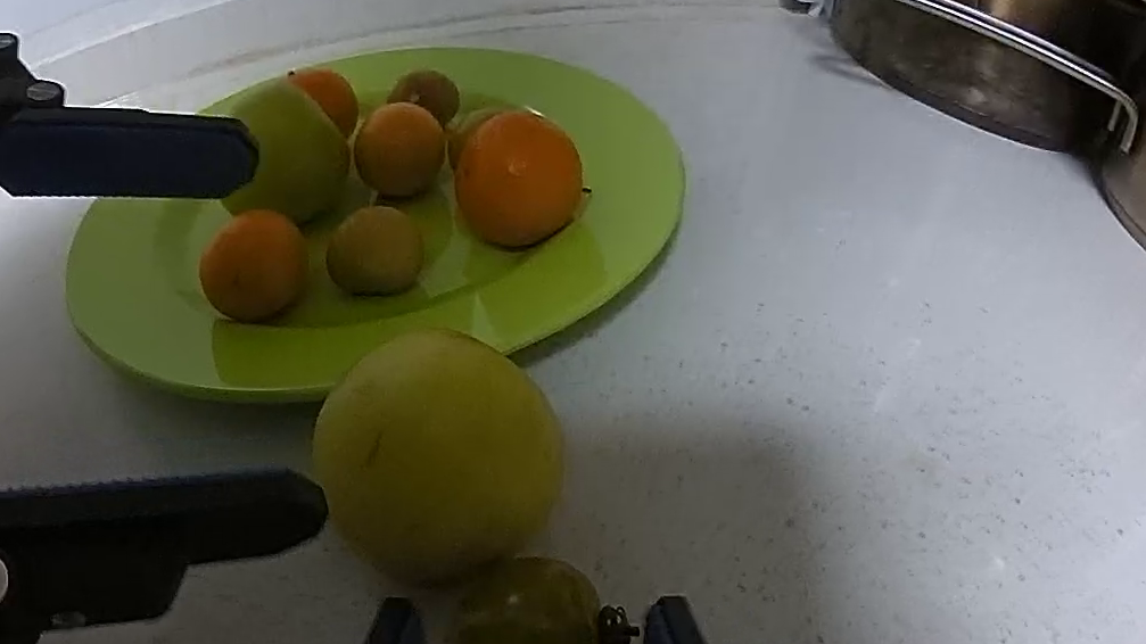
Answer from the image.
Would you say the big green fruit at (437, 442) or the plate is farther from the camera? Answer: The plate is farther.
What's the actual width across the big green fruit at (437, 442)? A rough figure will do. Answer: 4 cm or so.
